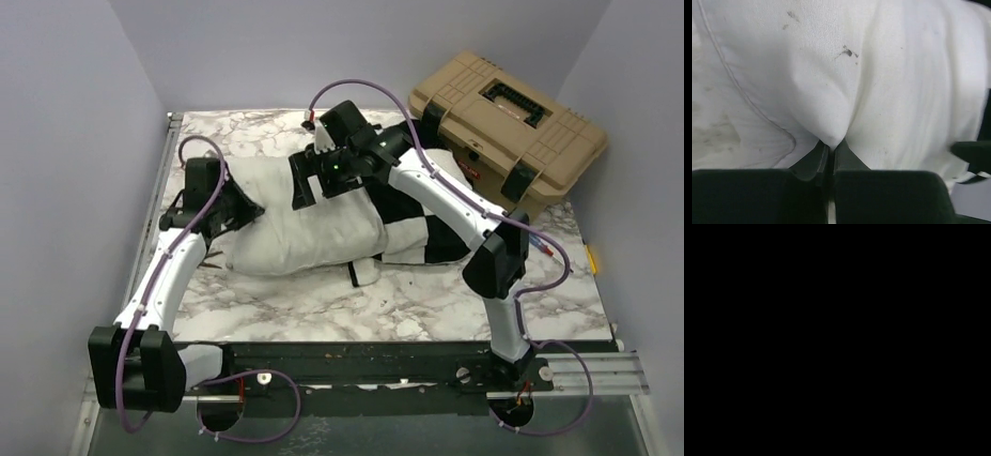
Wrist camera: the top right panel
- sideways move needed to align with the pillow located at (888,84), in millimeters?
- Right by 46 mm
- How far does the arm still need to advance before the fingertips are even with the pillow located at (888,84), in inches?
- Approx. 1.6 in
